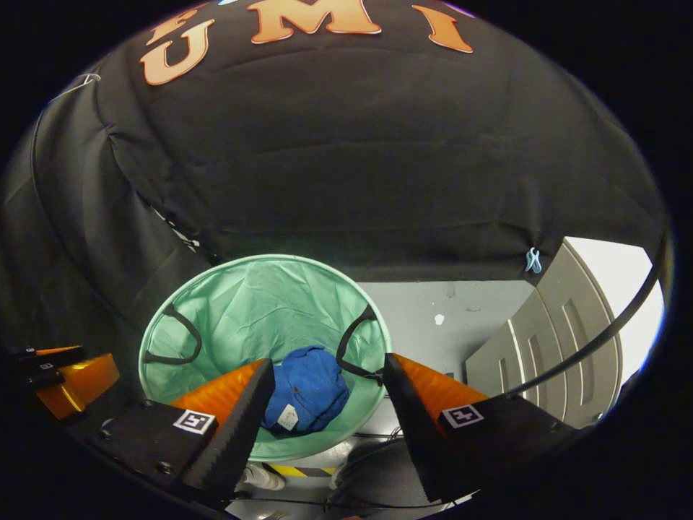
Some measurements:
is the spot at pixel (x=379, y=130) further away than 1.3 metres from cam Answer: no
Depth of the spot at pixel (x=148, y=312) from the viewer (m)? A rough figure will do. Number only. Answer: 0.67
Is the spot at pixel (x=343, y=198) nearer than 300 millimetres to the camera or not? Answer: no
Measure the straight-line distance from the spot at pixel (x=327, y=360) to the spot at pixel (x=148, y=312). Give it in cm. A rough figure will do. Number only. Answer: 77
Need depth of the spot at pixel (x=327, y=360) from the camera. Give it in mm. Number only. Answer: 558
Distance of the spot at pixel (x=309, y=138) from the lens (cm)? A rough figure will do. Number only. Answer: 60
